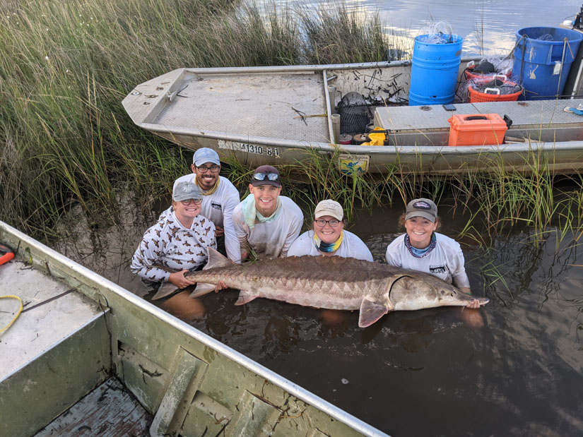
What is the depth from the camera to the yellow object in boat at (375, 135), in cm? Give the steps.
Opposite edges: (361, 144), (385, 144)
Physical size across the line of sight ≈ 29.0 cm
Size in the image = 385 - 361 = 24 px
Focal length ≈ 450 px
Distance = focal length · physical size / size in the image = 450 · 29.0 / 24 = 543.8 cm
